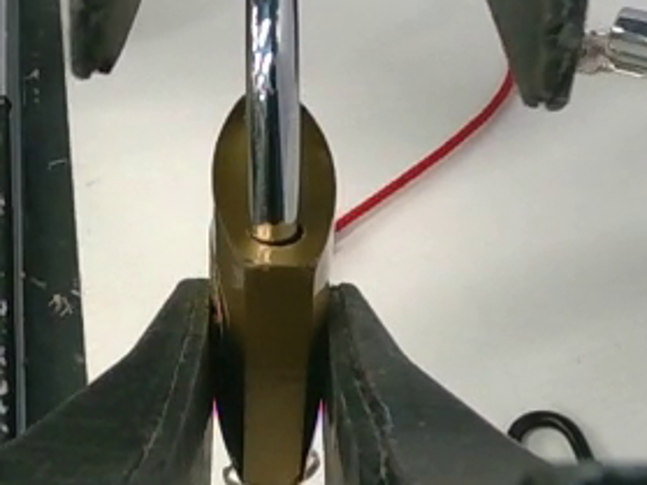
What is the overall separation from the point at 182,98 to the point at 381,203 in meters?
0.158

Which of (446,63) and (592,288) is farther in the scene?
(446,63)

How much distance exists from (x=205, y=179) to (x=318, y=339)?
391mm

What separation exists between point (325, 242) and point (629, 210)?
0.347 metres

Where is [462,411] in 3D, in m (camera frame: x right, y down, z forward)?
(0.014, 0.017, 0.093)

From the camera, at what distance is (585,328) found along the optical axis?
401 mm

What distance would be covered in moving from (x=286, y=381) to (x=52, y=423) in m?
0.041

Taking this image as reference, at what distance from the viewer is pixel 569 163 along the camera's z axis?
1.485 ft

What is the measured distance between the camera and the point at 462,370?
1.323 ft

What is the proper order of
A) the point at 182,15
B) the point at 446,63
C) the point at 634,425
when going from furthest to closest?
the point at 182,15, the point at 446,63, the point at 634,425

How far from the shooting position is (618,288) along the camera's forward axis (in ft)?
1.341

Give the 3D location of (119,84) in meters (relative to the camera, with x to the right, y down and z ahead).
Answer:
(-0.130, -0.101, 0.570)

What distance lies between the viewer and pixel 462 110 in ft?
1.602

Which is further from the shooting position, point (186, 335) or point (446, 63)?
point (446, 63)

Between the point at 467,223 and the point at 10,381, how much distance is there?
0.242m

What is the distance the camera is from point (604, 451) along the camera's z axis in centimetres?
36.9

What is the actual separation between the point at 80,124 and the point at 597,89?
1.004 ft

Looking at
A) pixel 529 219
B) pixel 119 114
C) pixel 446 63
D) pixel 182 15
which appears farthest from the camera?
pixel 182 15

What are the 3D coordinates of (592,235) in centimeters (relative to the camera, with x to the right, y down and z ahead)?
(12.4, -0.4, 42.6)

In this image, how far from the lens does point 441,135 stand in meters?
0.481

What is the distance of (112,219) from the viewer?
0.504 m

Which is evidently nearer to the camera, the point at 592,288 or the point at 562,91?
the point at 562,91

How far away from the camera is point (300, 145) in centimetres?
11.4
